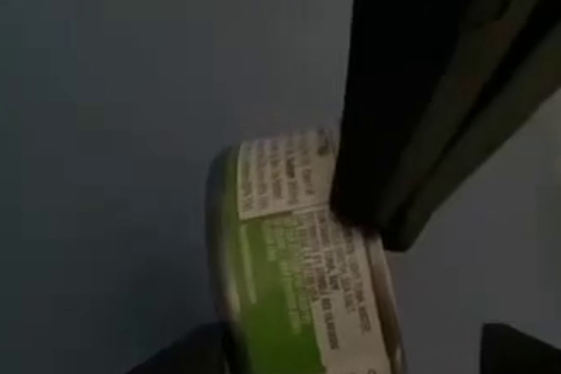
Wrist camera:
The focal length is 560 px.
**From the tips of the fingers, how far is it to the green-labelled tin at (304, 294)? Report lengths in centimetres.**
The green-labelled tin at (304, 294) is 1.7 centimetres away.

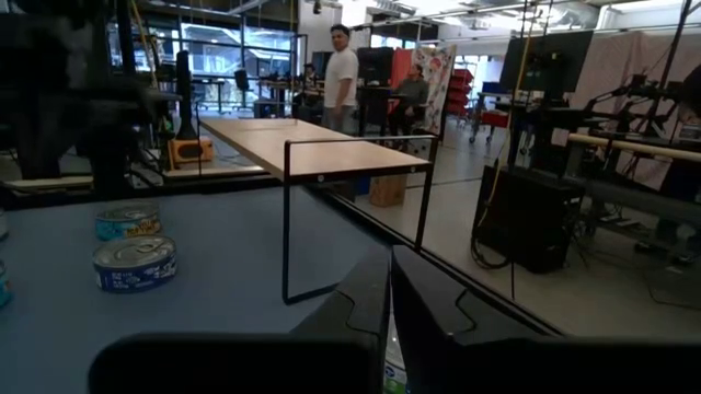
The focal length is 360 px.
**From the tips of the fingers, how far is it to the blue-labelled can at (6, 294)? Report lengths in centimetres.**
The blue-labelled can at (6, 294) is 44.4 centimetres away.

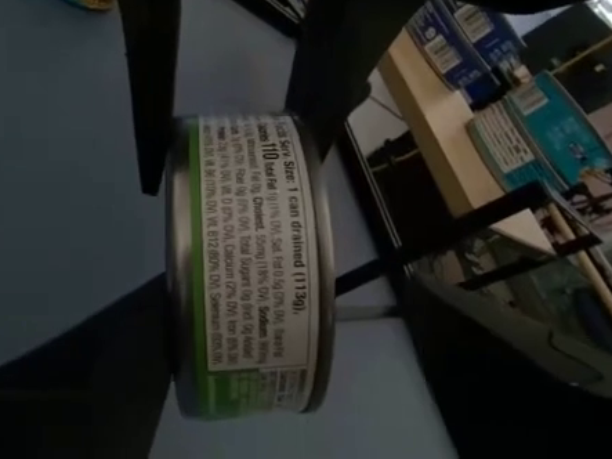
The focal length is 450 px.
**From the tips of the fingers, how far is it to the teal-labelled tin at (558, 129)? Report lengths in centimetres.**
The teal-labelled tin at (558, 129) is 28.5 centimetres away.

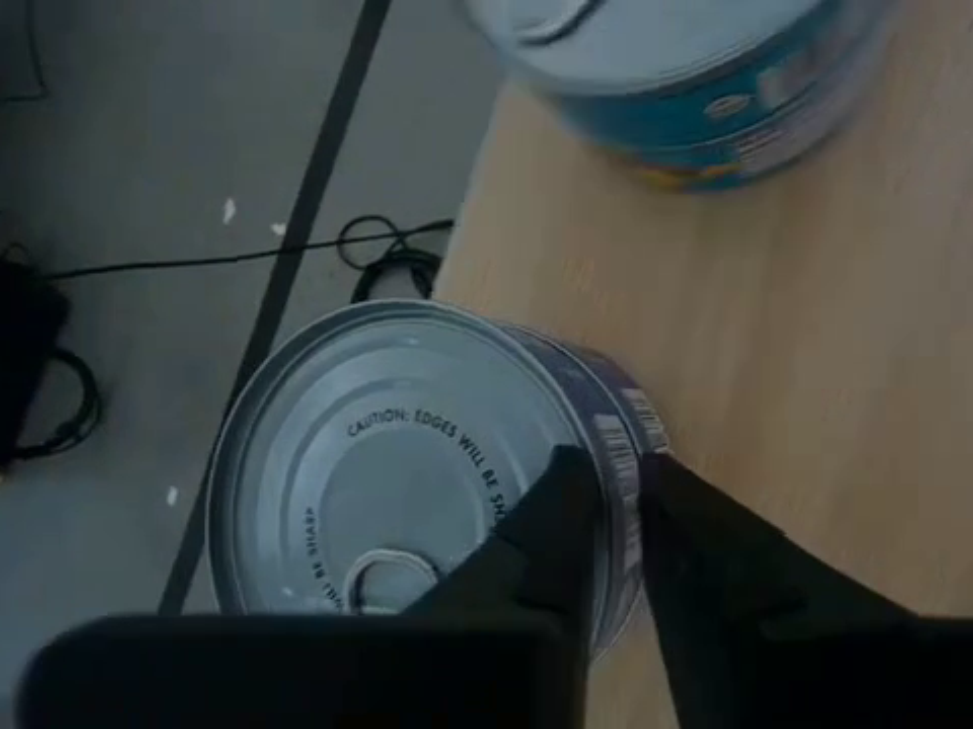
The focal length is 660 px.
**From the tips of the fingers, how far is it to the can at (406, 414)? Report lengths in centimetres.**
The can at (406, 414) is 3.9 centimetres away.

